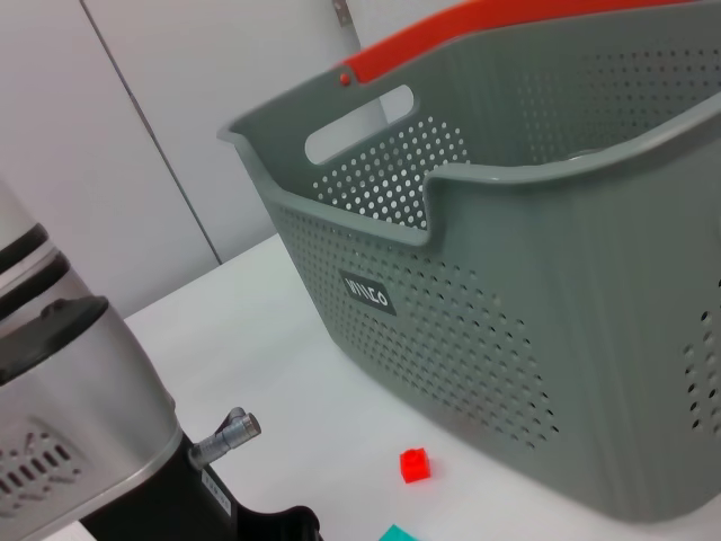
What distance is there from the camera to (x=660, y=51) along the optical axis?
0.450 m

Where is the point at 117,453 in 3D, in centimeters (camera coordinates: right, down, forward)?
(-8.8, 6.3, 24.2)

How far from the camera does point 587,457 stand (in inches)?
11.94

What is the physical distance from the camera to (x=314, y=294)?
502mm

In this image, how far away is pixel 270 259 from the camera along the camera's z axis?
0.757 meters

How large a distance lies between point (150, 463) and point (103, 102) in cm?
57.3

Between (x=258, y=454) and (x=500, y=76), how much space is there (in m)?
0.356

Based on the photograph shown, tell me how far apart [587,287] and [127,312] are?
2.159 feet

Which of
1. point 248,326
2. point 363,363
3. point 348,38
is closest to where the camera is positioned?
point 363,363

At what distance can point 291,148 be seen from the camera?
52.5 centimetres

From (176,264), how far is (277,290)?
189 mm

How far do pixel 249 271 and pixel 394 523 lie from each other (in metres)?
0.423

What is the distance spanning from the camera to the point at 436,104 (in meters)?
0.578

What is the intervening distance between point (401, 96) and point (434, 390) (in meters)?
0.530

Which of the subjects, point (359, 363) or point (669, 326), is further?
point (359, 363)

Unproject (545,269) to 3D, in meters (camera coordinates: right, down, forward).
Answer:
(0.066, -0.002, 0.252)

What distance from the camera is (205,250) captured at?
821mm

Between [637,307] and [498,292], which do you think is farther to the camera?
[498,292]

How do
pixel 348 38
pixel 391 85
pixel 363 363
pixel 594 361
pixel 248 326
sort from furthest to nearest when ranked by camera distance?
pixel 348 38, pixel 248 326, pixel 391 85, pixel 363 363, pixel 594 361

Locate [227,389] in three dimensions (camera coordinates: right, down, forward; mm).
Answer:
(-114, 94, 558)

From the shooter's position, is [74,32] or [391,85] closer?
[391,85]

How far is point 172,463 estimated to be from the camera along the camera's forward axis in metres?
0.261

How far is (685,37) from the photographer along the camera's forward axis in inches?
16.92
